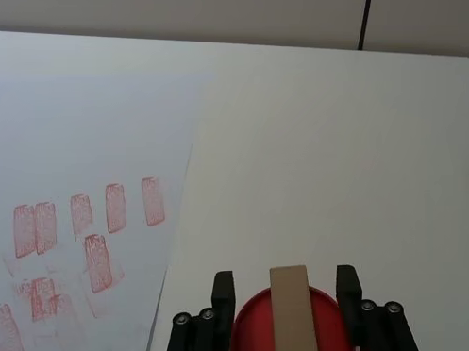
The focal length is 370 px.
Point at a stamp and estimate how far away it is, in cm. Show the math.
Pixel: (293, 311)
Endpoints: (273, 314), (311, 310)
Span in pixels = sqrt((311 - 273)**2 + (314 - 310)**2) = 38 px
Actual span ~ 1.6 cm
Distance from the camera = focal length * actual span / span in pixels = 370 * 1.6 / 38 = 15.6 cm
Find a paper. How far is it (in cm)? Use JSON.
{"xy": [79, 150], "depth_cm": 28.5}
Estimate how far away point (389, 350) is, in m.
0.127
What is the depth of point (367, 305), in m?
0.148
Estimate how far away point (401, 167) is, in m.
0.272
